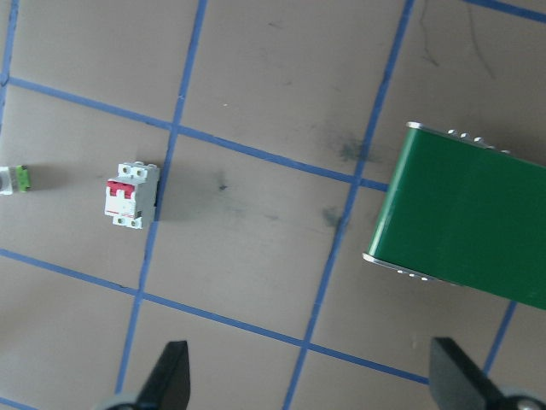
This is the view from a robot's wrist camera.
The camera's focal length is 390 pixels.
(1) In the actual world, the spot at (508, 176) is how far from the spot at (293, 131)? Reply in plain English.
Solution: About 25 cm apart.
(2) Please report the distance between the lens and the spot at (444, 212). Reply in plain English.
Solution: The depth is 43 cm.
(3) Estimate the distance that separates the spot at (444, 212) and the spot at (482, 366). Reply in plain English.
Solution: That's roughly 25 cm.
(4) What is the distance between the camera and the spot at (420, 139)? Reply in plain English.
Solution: Its depth is about 42 cm.
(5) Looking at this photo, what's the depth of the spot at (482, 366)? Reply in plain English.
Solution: The camera is 53 cm from the spot at (482, 366).
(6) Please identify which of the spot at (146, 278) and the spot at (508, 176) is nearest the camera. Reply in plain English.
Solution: Looks like the spot at (508, 176).
